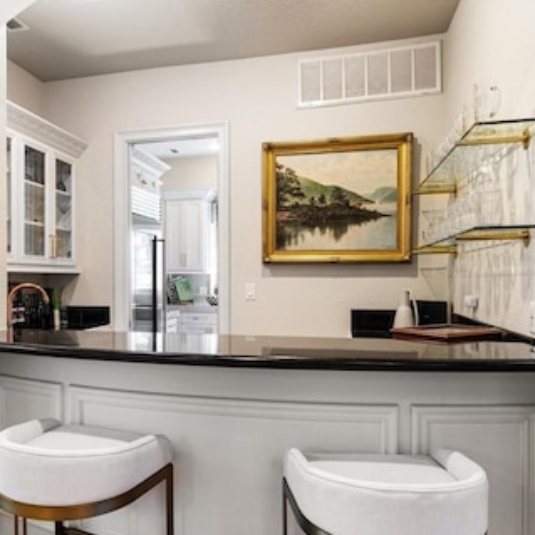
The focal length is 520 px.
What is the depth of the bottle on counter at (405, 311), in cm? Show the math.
Opposite edges: (402, 290), (404, 328)
Real size ≈ 23.2 cm
Size in the image = √((404 - 402)² + (328 - 290)²) = 38 px
Depth = focal length · real size / size in the image = 520 · 23.2 / 38 = 317.5 cm
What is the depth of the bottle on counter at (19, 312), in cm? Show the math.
Opposite edges: (20, 290), (18, 329)
Real size ≈ 25.9 cm
Size in the image = √((20 - 18)² + (329 - 290)²) = 39 px
Depth = focal length · real size / size in the image = 520 · 25.9 / 39 = 345.3 cm
